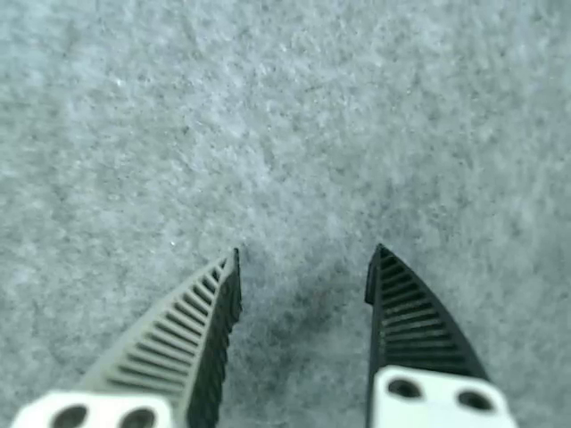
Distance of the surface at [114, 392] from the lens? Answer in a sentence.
The distance between the camera and the surface at [114, 392] comes out to 0.072 m.
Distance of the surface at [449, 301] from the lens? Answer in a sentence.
The distance between the camera and the surface at [449, 301] comes out to 0.117 m.
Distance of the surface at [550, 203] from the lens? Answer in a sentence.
The distance between the camera and the surface at [550, 203] comes out to 0.115 m.
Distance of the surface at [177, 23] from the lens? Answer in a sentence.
The distance between the camera and the surface at [177, 23] comes out to 0.091 m.
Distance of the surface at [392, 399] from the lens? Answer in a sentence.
The distance between the camera and the surface at [392, 399] comes out to 0.069 m.
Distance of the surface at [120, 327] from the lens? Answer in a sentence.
The distance between the camera and the surface at [120, 327] comes out to 0.104 m.
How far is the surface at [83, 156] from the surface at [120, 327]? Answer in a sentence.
From the surface at [83, 156] to the surface at [120, 327] it is 0.044 m.
